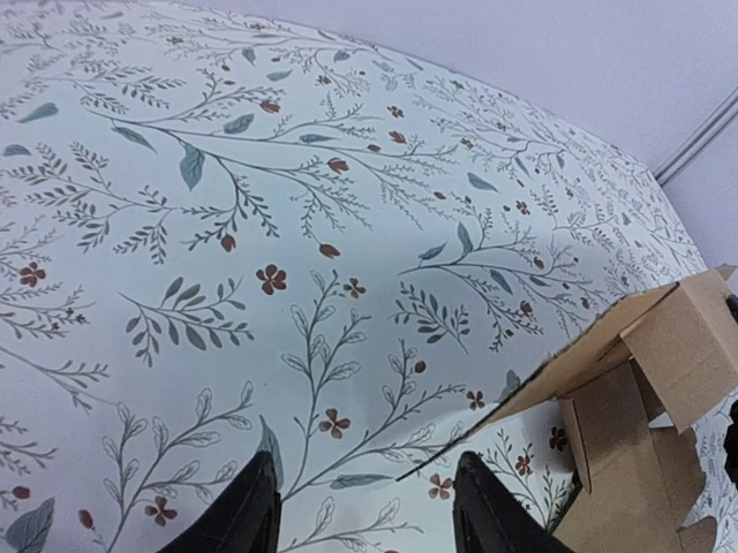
Q1. Looking down the gripper's axis, how far ahead of the tips is the floral cloth at [303, 244] (centimeters)?
A1. around 14.3 centimeters

Q2. find the forward offset of the box at [660, 354] from the fingertips along the approach axis
Use centimeters.
A2. around 5.1 centimeters

Q3. How far is the floral cloth at [303, 244] laterally from where the fingertips are (centimeters)?
A3. left: 3.6 centimeters

Q4. Could you work out how far sideways the hand must move to line up with the box at [660, 354] (centimeters)?
A4. right: 13.4 centimeters

